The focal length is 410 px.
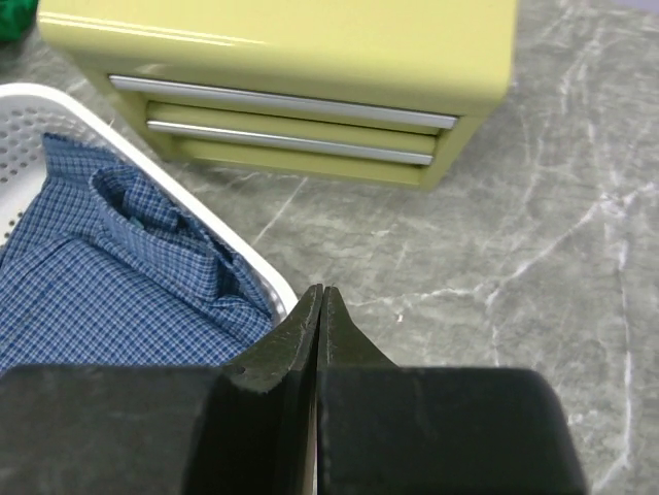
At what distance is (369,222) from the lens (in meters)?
0.401

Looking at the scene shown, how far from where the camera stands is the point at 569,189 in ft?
1.363

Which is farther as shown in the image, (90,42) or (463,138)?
(463,138)

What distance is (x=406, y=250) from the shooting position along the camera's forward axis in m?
0.396

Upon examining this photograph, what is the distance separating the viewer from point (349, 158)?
0.390m

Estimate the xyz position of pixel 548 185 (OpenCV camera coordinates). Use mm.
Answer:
(218, -62, 415)

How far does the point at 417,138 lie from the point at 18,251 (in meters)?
0.371

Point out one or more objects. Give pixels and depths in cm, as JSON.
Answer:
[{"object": "chest", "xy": [289, 62], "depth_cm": 23.0}]

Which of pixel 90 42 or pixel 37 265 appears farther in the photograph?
pixel 37 265

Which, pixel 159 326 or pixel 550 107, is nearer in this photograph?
pixel 159 326

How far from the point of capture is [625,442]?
0.365 meters

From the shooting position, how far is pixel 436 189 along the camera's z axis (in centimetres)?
41.0

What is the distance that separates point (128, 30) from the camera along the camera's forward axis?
8.80 inches

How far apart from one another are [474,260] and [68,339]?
36.4 cm

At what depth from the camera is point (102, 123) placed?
321 mm

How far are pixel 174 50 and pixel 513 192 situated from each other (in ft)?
1.094

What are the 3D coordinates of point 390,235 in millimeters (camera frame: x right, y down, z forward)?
(52, -10, 398)

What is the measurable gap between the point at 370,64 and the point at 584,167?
0.307 metres
